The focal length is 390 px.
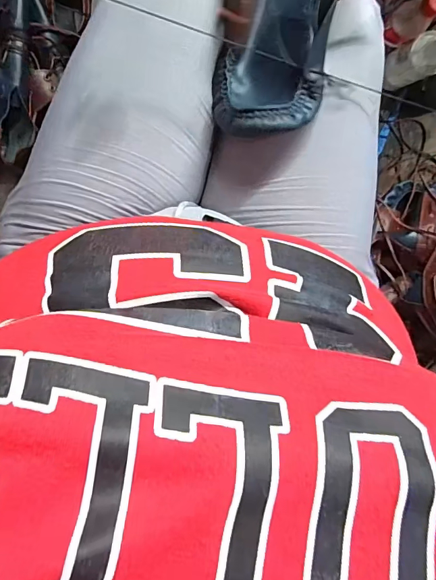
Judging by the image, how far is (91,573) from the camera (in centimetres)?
11.8

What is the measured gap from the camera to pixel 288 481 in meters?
0.139

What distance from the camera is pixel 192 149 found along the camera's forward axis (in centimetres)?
31.6

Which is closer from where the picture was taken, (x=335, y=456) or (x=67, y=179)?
(x=335, y=456)

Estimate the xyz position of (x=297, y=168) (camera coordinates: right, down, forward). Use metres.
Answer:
(0.064, -0.100, 0.313)

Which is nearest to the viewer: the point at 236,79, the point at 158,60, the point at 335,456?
the point at 335,456

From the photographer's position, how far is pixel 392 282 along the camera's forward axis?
0.683 meters

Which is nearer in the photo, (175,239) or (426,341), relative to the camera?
(175,239)

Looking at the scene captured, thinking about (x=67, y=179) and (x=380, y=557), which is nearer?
(x=380, y=557)

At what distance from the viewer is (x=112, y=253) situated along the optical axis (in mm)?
213

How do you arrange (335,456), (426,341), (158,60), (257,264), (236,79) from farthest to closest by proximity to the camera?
(426,341)
(236,79)
(158,60)
(257,264)
(335,456)

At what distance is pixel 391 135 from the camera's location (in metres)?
0.752

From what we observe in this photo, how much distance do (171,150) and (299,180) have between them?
0.350ft

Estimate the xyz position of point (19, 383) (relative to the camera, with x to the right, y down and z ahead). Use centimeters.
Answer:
(-6.9, 3.2, 13.6)

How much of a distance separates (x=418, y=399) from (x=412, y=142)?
740 mm

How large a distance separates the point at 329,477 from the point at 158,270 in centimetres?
11.9

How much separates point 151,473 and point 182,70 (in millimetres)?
272

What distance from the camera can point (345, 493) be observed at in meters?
0.142

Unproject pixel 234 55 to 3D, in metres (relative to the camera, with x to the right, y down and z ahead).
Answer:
(0.014, -0.192, 0.299)

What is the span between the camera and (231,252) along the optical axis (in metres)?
0.224

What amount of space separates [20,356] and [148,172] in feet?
0.643

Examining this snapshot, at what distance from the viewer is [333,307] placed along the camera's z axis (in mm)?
224

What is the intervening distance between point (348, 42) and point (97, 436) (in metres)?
0.317
